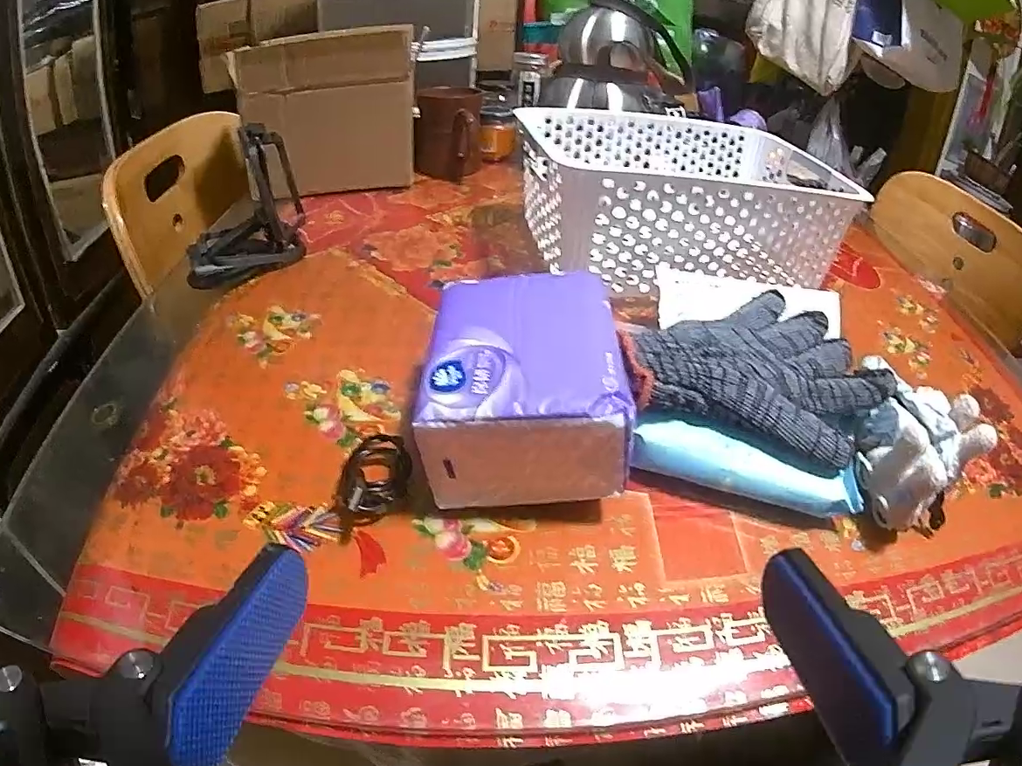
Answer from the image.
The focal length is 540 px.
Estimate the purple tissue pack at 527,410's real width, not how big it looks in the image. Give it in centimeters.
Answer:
roughly 9.5 cm
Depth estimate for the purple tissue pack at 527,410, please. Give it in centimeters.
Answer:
roughly 23.1 cm
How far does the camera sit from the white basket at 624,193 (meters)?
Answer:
roughly 0.359 m
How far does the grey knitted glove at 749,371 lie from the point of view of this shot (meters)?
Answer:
roughly 0.306 m
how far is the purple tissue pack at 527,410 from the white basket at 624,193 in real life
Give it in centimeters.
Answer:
roughly 20.8 cm
